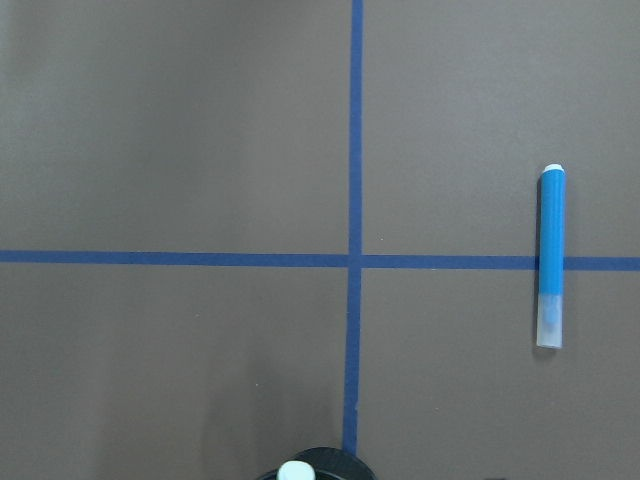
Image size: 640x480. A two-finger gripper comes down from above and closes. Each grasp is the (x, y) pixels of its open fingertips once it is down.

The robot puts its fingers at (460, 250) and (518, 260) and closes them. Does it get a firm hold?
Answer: No

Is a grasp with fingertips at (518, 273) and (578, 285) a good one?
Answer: Yes

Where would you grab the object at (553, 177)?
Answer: [[522, 251], [577, 257]]

